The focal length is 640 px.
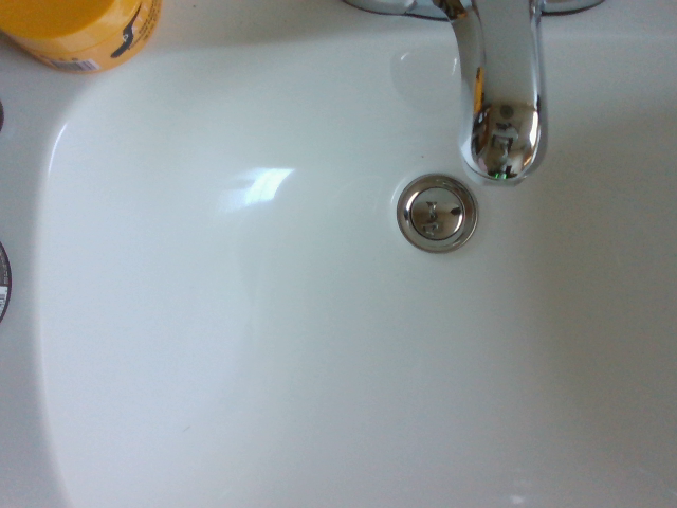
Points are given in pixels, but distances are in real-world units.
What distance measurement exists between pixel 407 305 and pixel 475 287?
0.04 m

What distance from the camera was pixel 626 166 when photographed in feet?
1.26

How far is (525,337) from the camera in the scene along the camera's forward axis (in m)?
0.39

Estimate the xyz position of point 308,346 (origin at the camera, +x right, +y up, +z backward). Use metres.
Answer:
(-0.019, -0.060, -0.386)

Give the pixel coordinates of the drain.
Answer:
[437,213]

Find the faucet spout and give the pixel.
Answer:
(502, 96)

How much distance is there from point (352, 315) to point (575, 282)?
0.14 metres

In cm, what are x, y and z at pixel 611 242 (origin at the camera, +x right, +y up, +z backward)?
(16.3, 0.3, -38.6)

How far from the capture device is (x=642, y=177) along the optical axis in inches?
15.17

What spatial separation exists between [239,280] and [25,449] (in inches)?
5.59

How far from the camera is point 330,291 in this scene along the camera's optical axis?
0.39 m

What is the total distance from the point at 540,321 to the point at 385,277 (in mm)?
95

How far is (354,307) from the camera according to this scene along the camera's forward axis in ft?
1.27

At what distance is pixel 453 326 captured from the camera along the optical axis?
38.6cm

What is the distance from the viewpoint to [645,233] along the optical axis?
386 millimetres

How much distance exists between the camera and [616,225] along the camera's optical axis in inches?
15.22
